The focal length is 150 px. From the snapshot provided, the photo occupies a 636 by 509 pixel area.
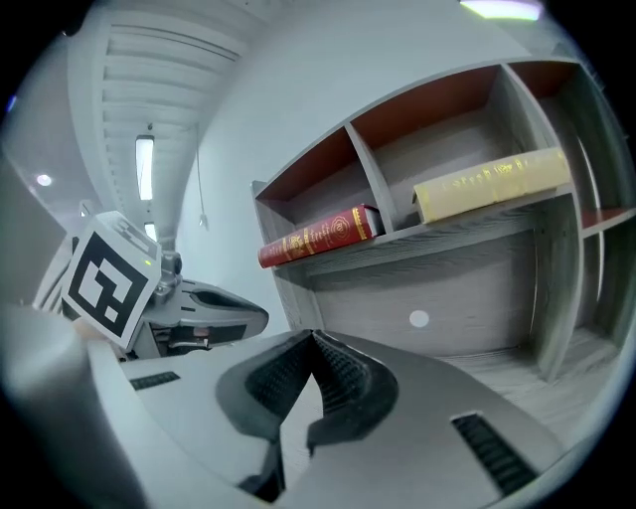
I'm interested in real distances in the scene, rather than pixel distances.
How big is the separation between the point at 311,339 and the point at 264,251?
27.3 cm

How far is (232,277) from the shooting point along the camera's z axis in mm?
895

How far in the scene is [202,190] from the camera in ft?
3.38

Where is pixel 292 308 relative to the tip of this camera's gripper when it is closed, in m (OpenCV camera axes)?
(-0.068, 0.107, 0.311)

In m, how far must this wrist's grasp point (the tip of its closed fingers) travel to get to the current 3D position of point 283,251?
0.21

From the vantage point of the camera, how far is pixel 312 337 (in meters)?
0.10

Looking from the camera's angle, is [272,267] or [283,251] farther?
[272,267]

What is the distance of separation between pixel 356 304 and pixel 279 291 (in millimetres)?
223

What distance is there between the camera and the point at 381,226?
0.24m

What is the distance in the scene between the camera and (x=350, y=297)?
0.43 meters

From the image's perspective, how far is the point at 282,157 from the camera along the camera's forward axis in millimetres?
514

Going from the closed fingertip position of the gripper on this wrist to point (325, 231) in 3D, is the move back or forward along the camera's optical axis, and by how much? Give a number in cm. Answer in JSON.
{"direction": "forward", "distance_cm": 12.5}

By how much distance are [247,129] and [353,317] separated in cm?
98.9

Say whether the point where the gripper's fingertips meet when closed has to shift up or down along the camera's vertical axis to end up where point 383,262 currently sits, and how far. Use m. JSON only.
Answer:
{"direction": "up", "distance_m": 0.030}

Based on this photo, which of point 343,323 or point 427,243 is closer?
point 427,243

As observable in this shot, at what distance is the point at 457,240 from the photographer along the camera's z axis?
231mm

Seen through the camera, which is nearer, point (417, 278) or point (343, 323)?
point (417, 278)

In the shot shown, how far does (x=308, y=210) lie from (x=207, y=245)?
1109mm

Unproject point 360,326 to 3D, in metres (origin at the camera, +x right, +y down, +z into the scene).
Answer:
(0.127, 0.224, 0.424)

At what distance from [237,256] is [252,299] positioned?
0.860 ft

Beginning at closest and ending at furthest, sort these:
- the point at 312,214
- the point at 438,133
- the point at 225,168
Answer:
the point at 438,133 → the point at 312,214 → the point at 225,168

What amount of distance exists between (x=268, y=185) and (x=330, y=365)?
0.38 m

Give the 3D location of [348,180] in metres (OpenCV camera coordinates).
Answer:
(0.077, -0.190, 0.364)

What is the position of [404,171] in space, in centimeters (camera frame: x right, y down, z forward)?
(19.2, -18.2, 28.2)

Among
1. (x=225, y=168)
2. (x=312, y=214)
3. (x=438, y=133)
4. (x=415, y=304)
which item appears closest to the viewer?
(x=438, y=133)

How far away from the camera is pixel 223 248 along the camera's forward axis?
0.90m

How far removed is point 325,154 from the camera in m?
0.28
